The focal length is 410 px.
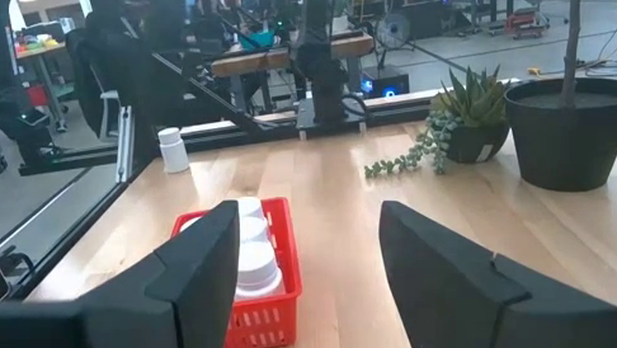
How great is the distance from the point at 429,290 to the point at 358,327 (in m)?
0.26

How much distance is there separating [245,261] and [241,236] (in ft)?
0.10

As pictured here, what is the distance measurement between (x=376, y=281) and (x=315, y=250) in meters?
0.08

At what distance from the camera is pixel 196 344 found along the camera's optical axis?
0.07 metres

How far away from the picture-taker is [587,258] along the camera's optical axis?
36.6cm

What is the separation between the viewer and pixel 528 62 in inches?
119.89

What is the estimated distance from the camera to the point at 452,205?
1.548 feet

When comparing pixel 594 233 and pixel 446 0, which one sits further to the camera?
pixel 446 0

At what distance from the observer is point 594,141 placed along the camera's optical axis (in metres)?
0.43

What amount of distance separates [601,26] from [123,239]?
14.026 feet

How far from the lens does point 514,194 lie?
47.4 centimetres

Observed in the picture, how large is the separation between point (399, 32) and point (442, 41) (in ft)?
1.52

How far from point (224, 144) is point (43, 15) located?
12.372 ft

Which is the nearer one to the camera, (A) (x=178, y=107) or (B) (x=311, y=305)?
(B) (x=311, y=305)

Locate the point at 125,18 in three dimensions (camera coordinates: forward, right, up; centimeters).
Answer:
(63.9, -30.0, 25.4)

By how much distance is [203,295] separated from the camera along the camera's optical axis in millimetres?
74

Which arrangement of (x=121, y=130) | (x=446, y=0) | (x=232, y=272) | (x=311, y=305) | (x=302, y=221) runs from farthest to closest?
(x=446, y=0), (x=121, y=130), (x=302, y=221), (x=311, y=305), (x=232, y=272)

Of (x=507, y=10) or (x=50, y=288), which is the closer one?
(x=50, y=288)

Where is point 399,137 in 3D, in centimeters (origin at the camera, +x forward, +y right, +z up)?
(68.2, 14.5, 5.9)

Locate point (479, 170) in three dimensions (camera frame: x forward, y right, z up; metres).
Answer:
(0.539, 0.214, 0.005)

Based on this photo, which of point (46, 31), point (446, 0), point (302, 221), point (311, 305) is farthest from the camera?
point (446, 0)

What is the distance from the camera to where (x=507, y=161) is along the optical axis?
55.1 cm

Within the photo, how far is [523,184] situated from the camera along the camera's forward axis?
1.611ft
